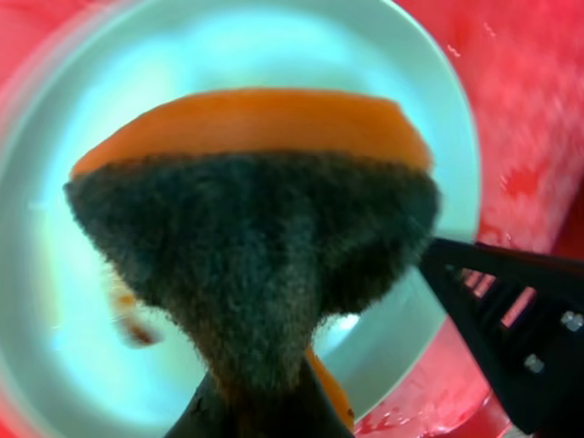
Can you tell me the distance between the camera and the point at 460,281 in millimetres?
180

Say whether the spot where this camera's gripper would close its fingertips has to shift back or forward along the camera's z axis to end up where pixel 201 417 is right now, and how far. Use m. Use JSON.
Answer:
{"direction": "back", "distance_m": 0.037}

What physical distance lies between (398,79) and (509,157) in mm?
86

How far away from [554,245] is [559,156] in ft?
0.191

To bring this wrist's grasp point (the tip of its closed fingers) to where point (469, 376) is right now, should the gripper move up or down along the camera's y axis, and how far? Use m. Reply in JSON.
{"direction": "down", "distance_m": 0.066}

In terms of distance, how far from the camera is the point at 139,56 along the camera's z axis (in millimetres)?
112

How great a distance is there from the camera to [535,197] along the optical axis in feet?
0.750

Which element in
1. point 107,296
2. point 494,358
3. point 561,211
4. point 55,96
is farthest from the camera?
point 561,211

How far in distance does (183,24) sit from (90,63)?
0.029 m

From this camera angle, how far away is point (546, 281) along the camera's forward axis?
0.502 feet

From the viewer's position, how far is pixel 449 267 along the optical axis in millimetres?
183

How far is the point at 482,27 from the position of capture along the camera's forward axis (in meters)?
0.173

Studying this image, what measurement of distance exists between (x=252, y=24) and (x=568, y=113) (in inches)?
7.24

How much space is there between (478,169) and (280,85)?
4.48 inches

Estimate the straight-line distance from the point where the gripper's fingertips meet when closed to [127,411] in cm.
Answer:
8.2

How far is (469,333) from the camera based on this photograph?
0.172m

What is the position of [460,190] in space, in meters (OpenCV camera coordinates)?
(0.080, -0.014, 0.195)

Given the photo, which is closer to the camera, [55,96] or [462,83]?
[55,96]

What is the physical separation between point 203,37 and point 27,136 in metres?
0.059

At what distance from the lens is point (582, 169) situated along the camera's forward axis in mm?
240

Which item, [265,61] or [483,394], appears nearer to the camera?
[265,61]

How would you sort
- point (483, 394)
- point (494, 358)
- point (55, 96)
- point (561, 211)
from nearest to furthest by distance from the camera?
point (55, 96) → point (494, 358) → point (561, 211) → point (483, 394)

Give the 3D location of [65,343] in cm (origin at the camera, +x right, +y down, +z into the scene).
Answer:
(-7.7, 4.2, 12.7)

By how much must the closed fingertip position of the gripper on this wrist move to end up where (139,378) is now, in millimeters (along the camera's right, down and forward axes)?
(-49, 26, 48)

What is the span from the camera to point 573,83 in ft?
0.693

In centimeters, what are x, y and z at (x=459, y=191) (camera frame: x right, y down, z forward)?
(8.0, -1.3, 19.5)

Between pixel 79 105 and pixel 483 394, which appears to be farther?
pixel 483 394
